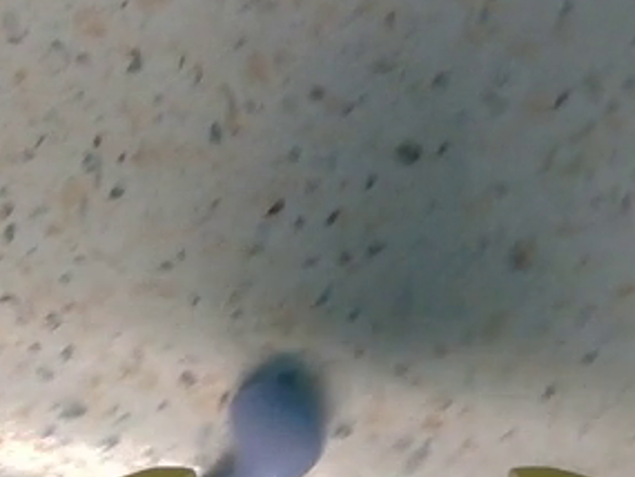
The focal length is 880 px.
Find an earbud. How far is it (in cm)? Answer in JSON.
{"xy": [272, 426], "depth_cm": 14.0}
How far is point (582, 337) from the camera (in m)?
0.14
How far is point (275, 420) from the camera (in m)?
0.14
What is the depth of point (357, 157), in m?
0.14
